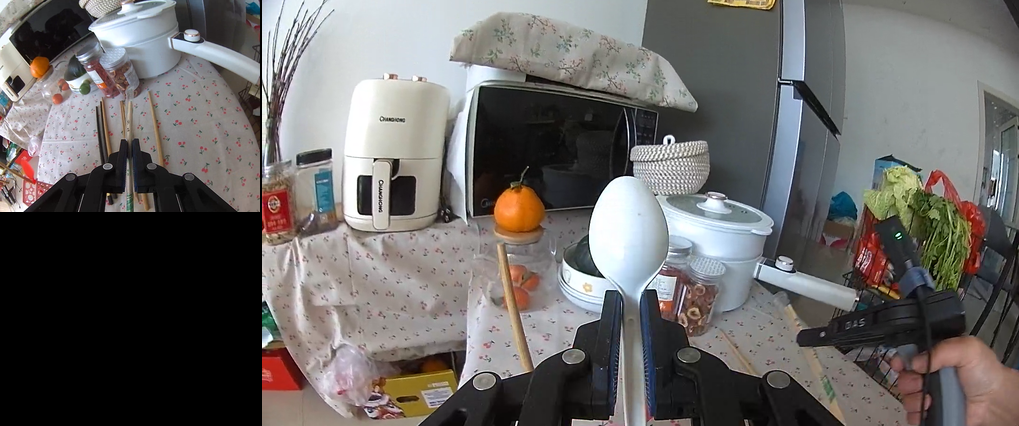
Prompt: What is the distance between the camera and the cherry-print tablecloth at x=203, y=114? Round it. Spell it out.
Response: Twenty-two centimetres

Prompt: What is the distance between the camera and point x=231, y=131? Round it. Spell it out.
Response: Seventeen centimetres

Prompt: What is the distance between the camera and the single long tan chopstick at x=155, y=127? Round it. Spell it out.
Response: Twenty-four centimetres

Prompt: What is the distance between the camera and the white pot at x=143, y=40? Round it. Spell it out.
Response: Twenty-two centimetres

Prompt: What is the distance between the camera and point x=161, y=21? Round it. Spell it out.
Response: Nineteen centimetres

Prompt: What is the distance between the camera and point x=142, y=17? Round it. Spell it out.
Response: Seventeen centimetres

